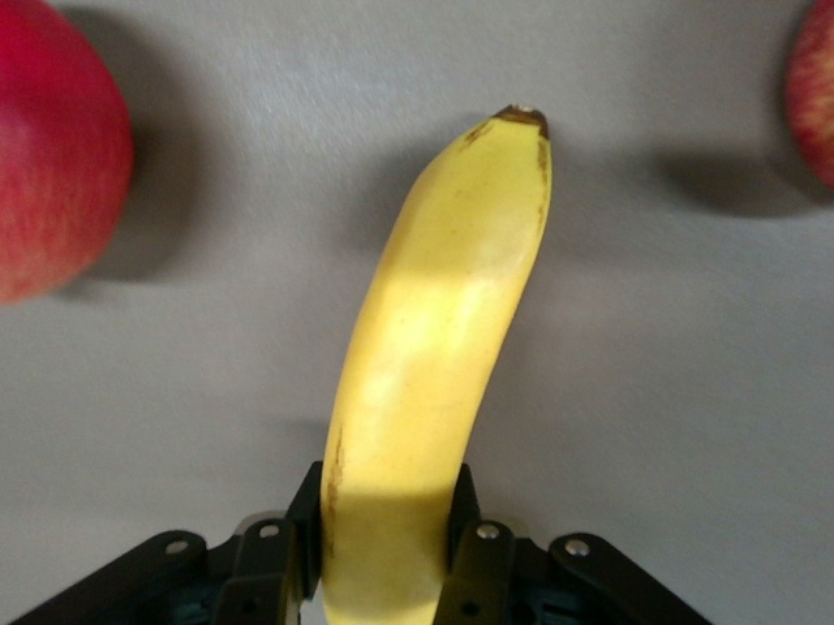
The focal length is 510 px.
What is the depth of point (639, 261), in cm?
15.1
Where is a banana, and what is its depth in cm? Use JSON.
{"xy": [461, 248], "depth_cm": 11.5}
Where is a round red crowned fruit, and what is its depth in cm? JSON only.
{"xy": [65, 123], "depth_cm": 10.4}
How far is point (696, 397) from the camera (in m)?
0.16
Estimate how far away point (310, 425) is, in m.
0.17
